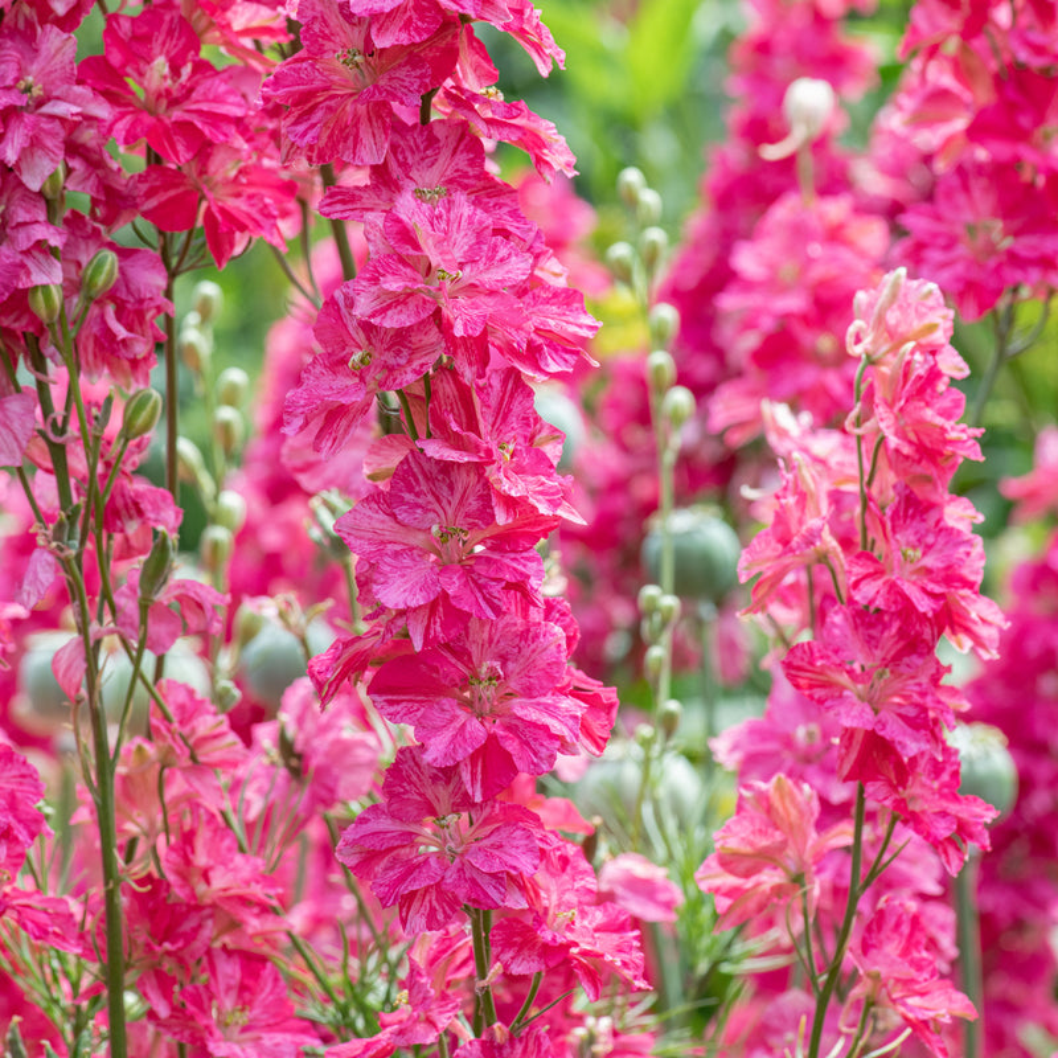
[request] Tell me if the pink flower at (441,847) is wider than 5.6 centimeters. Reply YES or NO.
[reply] NO
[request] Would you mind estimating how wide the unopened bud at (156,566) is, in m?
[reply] Looks like 0.006 meters.
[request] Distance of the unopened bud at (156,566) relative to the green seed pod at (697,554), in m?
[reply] Roughly 0.249 meters.
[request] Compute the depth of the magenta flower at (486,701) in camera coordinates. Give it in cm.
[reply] The depth is 40.4 centimeters.
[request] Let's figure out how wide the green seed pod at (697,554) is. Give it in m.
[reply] That'd be about 0.030 meters.
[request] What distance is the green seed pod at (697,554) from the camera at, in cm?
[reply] Estimated at 65.7 centimeters.
